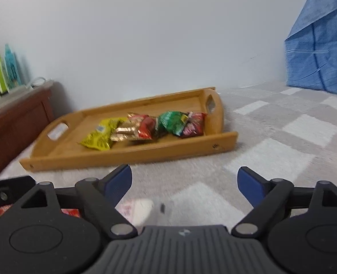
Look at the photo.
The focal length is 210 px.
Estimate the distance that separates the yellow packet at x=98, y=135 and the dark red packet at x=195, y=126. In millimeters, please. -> 172mm
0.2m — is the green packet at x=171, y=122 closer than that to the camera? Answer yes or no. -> no
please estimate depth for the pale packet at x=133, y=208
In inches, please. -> 8.1in
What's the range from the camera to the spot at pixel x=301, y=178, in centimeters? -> 20.6cm
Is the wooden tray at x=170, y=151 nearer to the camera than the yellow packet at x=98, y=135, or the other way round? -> the wooden tray
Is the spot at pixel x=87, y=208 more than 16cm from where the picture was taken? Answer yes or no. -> no
